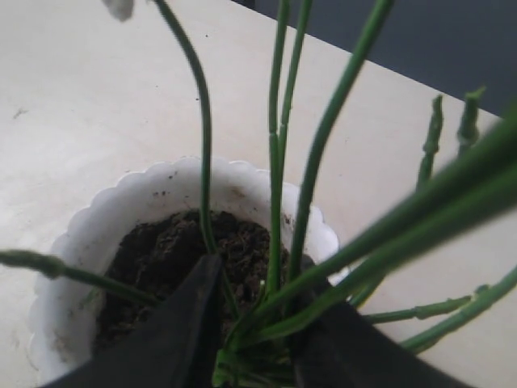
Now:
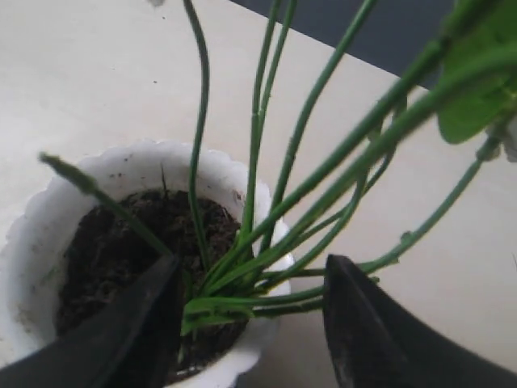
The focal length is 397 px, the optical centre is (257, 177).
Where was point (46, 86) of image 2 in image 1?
[91, 103]
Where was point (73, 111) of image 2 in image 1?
[117, 127]
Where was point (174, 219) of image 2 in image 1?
[218, 242]
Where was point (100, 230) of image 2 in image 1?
[141, 251]
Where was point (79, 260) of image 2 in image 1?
[119, 283]
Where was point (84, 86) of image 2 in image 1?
[128, 103]
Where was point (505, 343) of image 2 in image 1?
out of view
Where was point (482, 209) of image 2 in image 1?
out of view
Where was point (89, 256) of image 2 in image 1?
[129, 279]
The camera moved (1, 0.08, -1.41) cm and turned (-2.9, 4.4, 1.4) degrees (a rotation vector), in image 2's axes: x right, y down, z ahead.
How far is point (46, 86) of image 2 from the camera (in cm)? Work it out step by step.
Match in image 1: (91, 103)
Lens distortion: small
With the camera's turn undone = (91, 103) rotated by (2.9, -4.4, -1.4) degrees = (50, 84)
Parallax in x = 50 - 46 = 4 px, too small to triangulate
Depth ≈ 34.1 cm
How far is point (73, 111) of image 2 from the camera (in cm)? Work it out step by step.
Match in image 1: (117, 127)
Lens distortion: small
With the camera's turn undone = (117, 127) rotated by (2.9, -4.4, -1.4) degrees = (79, 109)
Parallax in x = 79 - 73 = 6 px, too small to triangulate
Depth ≈ 32.8 cm
